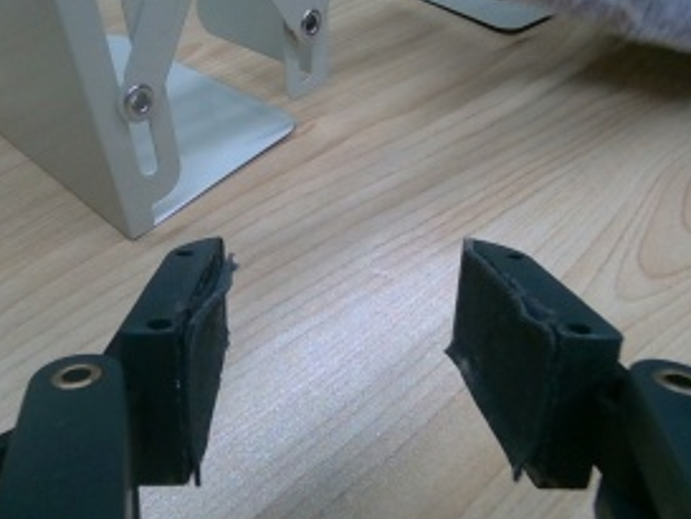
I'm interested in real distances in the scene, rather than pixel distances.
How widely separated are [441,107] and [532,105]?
4.0cm

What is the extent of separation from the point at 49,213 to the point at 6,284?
33 mm

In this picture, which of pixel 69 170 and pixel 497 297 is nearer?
pixel 497 297

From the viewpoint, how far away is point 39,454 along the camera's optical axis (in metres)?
0.053

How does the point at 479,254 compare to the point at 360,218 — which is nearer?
the point at 479,254

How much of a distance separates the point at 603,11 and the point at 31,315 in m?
0.247

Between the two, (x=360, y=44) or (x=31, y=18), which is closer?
(x=31, y=18)

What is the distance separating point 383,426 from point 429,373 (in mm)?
21

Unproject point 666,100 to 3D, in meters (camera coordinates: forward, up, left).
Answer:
(0.255, 0.070, -0.140)

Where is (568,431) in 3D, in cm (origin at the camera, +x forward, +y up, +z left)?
(7.7, -2.3, -3.0)

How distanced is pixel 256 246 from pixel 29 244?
0.252 feet

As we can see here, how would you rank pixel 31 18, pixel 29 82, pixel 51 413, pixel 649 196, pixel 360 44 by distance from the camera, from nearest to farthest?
pixel 51 413, pixel 31 18, pixel 29 82, pixel 649 196, pixel 360 44

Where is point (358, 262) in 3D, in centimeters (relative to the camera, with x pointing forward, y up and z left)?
(17.8, -0.1, -0.4)

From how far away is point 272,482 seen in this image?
12.9cm

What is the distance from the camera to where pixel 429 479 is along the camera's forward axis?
13.3 centimetres

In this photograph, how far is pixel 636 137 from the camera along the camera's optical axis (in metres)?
0.234

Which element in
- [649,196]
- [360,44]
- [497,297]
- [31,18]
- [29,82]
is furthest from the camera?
[360,44]

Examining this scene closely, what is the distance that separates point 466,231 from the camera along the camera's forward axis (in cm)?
19.1

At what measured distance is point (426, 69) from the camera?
26.4cm

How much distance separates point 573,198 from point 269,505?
149 mm

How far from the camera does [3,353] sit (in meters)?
0.146

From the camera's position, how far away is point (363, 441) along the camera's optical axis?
138mm

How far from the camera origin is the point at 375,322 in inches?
6.42
